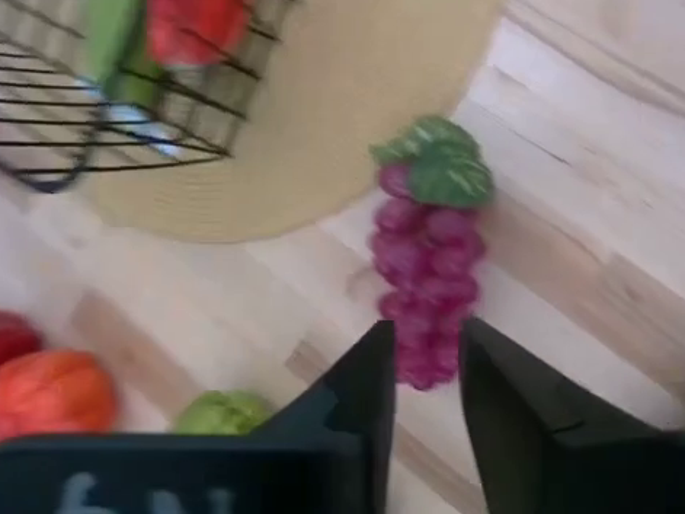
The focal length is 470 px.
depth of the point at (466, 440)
Roughly 269mm.

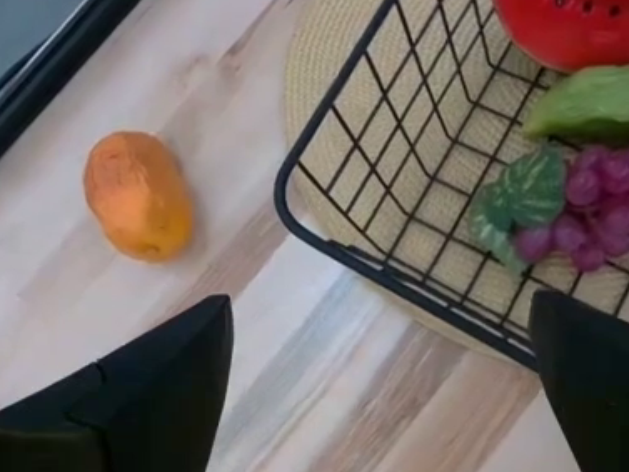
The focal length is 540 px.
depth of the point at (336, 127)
Roughly 364mm.

